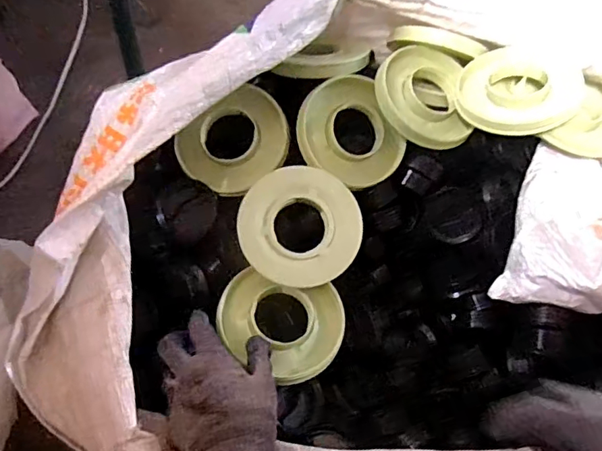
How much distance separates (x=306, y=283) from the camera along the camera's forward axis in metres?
0.538

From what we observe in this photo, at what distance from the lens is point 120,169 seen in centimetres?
43.1

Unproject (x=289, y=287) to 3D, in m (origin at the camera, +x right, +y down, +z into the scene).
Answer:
(-0.012, 0.065, 0.535)

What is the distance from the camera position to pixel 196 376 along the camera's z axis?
1.407ft

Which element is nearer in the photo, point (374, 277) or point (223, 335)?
point (223, 335)

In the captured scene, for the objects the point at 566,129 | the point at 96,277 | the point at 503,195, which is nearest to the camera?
the point at 96,277

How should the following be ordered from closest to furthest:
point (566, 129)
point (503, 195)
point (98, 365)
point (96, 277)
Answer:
point (98, 365), point (96, 277), point (566, 129), point (503, 195)

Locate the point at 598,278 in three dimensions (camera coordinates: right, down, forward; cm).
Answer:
(28.9, 5.1, 49.7)

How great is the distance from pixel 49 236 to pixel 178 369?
0.158m

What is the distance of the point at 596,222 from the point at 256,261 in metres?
0.367

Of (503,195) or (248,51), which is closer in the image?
(248,51)

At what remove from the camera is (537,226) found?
546 millimetres

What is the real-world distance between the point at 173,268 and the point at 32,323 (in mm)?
141

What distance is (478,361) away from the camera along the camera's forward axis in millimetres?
546

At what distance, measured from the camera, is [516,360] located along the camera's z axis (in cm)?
53.1

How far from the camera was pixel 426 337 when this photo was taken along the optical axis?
0.590 meters

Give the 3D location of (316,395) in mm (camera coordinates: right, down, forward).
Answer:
(15, 172, 520)

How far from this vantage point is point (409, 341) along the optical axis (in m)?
0.587

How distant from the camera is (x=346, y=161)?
58.3 centimetres

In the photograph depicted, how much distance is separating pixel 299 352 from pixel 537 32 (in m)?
0.443

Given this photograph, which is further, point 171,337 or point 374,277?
point 374,277

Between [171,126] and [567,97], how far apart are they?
41.6cm

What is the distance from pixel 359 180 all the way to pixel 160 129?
23.9 centimetres
